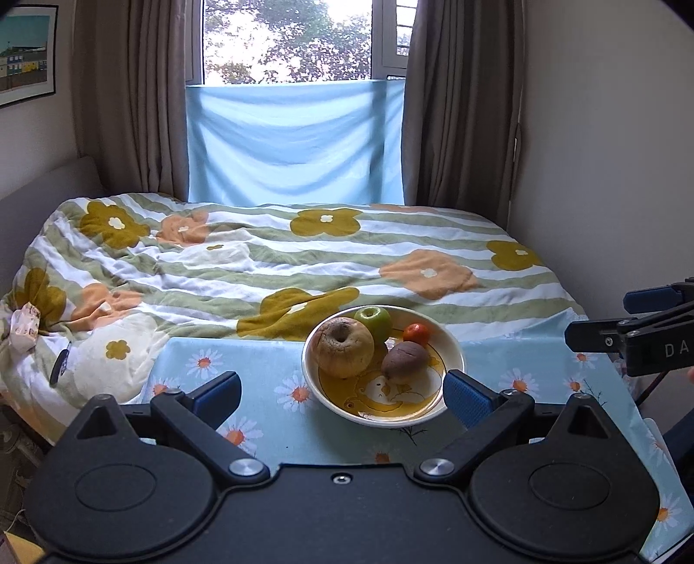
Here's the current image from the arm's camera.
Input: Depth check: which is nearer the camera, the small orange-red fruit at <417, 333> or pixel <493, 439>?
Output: Pixel <493, 439>
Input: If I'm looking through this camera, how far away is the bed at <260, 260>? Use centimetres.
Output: Roughly 101cm
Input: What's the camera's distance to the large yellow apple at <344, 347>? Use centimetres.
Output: Roughly 36cm
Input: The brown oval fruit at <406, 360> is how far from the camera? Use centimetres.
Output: Roughly 37cm
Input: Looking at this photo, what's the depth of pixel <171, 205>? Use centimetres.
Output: Roughly 135cm
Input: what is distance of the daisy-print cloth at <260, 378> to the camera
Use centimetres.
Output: Roughly 40cm
